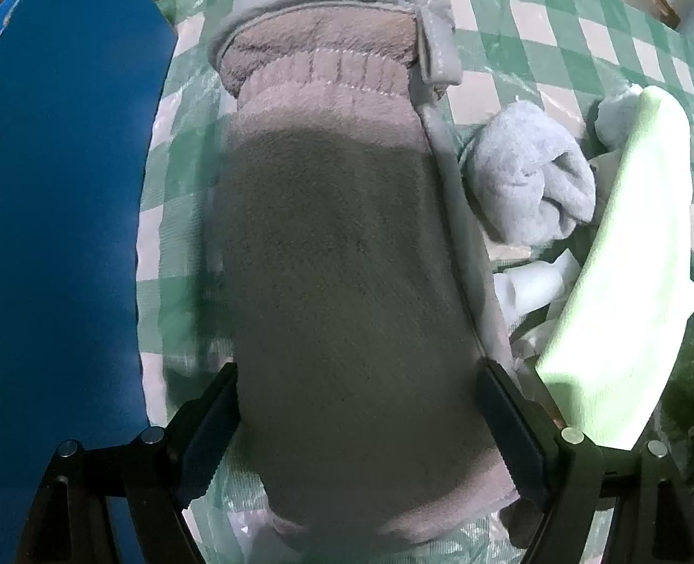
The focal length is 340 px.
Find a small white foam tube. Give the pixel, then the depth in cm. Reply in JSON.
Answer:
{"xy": [527, 285], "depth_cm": 11.9}

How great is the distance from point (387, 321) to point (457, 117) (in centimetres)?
10.6

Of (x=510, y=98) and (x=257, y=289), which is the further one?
(x=510, y=98)

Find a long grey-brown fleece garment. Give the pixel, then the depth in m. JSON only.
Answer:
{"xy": [342, 258], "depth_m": 0.092}

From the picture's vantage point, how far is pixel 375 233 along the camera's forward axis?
0.093m

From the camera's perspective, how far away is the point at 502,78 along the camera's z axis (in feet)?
0.455

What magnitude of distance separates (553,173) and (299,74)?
0.301 feet

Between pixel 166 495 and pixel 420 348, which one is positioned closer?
pixel 166 495

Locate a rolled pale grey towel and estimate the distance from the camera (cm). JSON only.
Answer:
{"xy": [532, 182], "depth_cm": 9.9}

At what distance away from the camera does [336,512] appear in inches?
3.72

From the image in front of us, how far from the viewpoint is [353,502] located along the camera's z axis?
94 millimetres

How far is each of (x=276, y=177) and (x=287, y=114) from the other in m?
0.020

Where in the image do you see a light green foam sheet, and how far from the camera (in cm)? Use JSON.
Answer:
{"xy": [630, 290], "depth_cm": 9.2}

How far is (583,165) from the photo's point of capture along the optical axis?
9.8 cm

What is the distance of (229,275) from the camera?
0.098m

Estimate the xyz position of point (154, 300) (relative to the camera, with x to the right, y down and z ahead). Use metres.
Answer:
(-0.084, 0.008, 0.128)

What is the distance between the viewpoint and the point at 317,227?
0.298ft

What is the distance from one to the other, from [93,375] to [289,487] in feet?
0.292

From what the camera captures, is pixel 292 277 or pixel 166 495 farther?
pixel 292 277

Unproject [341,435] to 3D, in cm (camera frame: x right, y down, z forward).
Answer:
(-0.2, 4.6, 9.2)

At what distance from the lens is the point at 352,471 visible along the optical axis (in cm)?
9.3
